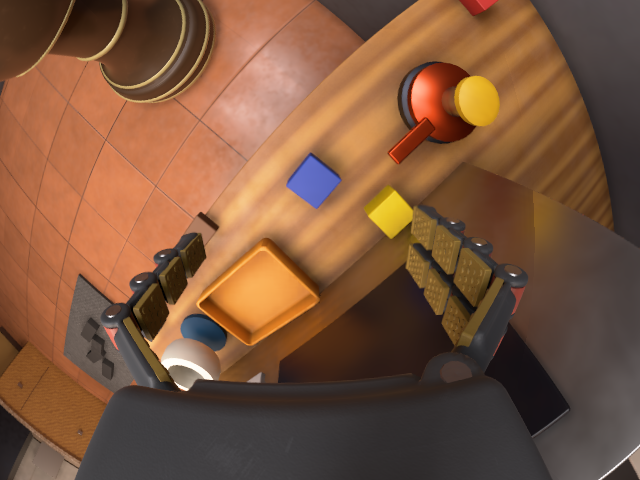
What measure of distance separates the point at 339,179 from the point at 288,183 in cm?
6.0

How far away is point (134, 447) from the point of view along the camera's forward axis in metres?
0.031

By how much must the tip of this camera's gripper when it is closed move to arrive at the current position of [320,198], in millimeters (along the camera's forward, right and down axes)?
(157, 9, -50)

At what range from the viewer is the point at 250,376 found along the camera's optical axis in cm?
40.7

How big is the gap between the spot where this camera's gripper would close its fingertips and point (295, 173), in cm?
16.5

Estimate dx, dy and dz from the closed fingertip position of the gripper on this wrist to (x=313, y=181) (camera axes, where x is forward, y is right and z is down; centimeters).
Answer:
(14.8, 0.1, -6.9)

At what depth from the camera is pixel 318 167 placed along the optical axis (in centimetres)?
30.9

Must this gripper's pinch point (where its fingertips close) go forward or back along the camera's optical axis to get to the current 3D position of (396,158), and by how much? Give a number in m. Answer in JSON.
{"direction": "forward", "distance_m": 0.122}

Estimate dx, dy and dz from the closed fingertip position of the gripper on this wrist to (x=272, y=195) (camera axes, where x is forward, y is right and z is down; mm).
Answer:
(187, -55, -60)

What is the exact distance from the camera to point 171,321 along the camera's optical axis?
445mm

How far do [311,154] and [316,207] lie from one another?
0.064 m

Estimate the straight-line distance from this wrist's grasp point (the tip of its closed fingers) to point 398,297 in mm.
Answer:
149

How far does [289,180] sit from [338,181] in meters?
0.058

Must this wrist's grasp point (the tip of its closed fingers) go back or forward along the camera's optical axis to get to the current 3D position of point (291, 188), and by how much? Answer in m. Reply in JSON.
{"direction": "forward", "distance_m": 0.150}

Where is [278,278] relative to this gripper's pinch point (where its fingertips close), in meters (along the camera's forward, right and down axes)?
(0.237, -0.054, 0.057)

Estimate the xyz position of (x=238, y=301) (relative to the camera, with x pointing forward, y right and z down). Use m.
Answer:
(0.422, -0.132, 0.100)

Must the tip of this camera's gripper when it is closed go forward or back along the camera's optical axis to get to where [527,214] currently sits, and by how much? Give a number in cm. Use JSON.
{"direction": "forward", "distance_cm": 3.2}

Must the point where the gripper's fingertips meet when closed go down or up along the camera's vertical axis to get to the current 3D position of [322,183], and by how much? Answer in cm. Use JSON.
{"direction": "up", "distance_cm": 6.7}

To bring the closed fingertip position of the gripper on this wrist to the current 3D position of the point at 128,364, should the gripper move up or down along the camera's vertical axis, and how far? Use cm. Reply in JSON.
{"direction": "down", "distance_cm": 4.3}

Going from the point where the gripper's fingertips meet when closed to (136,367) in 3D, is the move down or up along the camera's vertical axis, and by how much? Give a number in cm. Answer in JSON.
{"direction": "down", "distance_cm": 4.2}
